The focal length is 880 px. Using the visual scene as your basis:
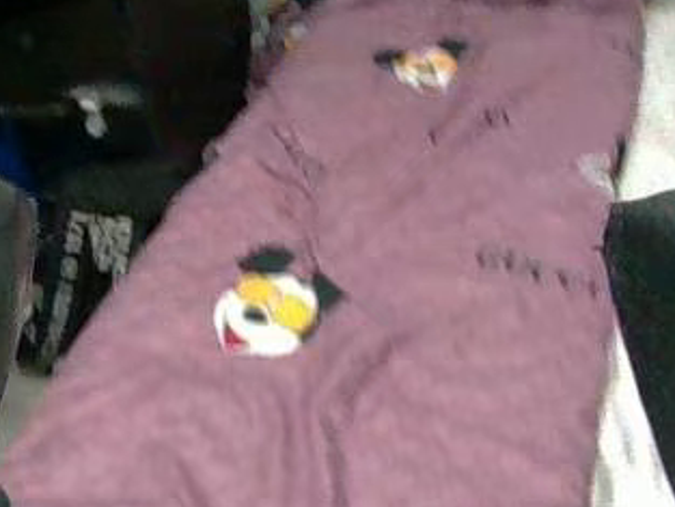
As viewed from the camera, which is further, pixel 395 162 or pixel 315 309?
pixel 395 162

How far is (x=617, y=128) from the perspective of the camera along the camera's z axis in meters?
0.916

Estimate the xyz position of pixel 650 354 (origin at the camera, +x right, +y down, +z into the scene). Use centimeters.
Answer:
(3.3, 1.1, 9.9)

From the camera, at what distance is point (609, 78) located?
99.5 cm

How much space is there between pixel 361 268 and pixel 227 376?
15.7 cm

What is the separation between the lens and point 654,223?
9.6 centimetres

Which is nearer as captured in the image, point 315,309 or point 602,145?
point 315,309

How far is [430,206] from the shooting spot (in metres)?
0.830

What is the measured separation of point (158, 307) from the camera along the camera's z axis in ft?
2.512

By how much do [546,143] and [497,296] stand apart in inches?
9.28

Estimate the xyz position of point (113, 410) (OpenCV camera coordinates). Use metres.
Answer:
(-0.169, 0.118, 0.659)

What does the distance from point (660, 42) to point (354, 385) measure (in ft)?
2.357

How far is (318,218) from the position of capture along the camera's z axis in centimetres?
84.0

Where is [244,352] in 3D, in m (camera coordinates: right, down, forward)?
(-0.075, 0.078, 0.706)

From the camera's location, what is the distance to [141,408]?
658 mm

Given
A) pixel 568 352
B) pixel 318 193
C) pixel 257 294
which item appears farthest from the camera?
pixel 318 193

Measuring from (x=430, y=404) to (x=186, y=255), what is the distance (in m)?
0.297

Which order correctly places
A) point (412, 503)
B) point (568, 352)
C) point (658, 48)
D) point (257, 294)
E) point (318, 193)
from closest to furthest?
point (412, 503), point (568, 352), point (257, 294), point (318, 193), point (658, 48)

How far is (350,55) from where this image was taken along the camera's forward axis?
1.125 meters

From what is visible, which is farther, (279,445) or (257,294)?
(257,294)

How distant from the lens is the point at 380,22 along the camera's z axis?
1.184 metres

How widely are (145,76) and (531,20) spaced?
50.3 cm

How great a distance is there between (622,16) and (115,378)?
791 millimetres
